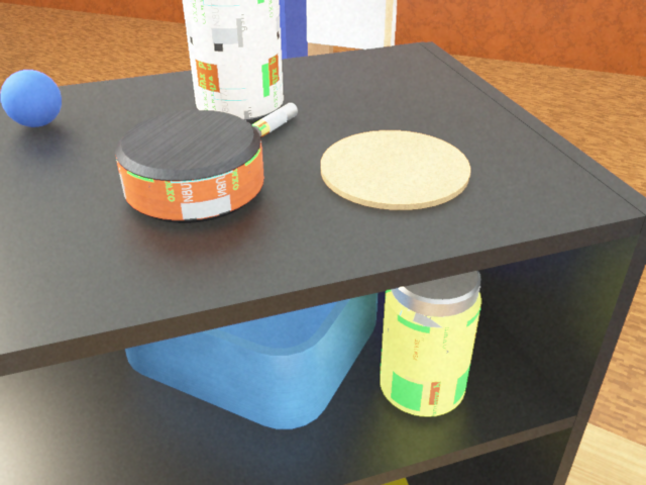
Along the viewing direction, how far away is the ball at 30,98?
Approximately 446 mm.
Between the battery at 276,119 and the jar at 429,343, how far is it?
About 188 mm.
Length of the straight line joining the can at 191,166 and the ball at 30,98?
About 170 mm apart.
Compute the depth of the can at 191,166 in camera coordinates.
It's 353 mm away.
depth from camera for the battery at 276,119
About 461 mm.
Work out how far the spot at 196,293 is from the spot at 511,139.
Roughly 253 mm in a straight line.
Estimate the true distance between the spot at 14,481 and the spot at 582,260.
Best guess: 412 mm.
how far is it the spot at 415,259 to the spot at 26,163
They're about 267 mm apart.
